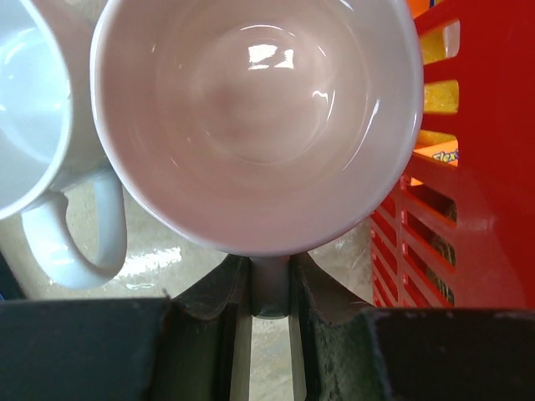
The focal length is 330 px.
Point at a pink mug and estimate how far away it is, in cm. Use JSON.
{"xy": [252, 125], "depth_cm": 12.8}
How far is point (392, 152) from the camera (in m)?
0.10
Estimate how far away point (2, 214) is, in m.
0.10
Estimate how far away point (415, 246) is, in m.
0.13
